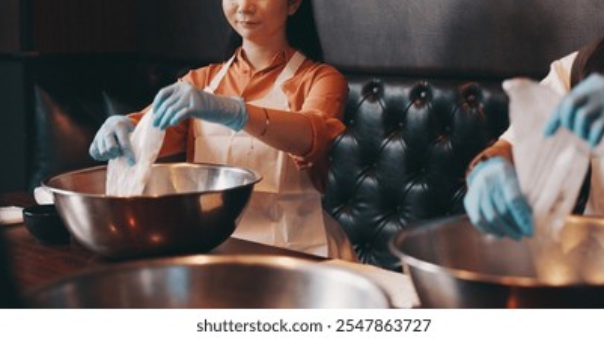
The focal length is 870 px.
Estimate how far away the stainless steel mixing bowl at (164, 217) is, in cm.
117.4
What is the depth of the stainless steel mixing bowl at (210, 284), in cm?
84.9
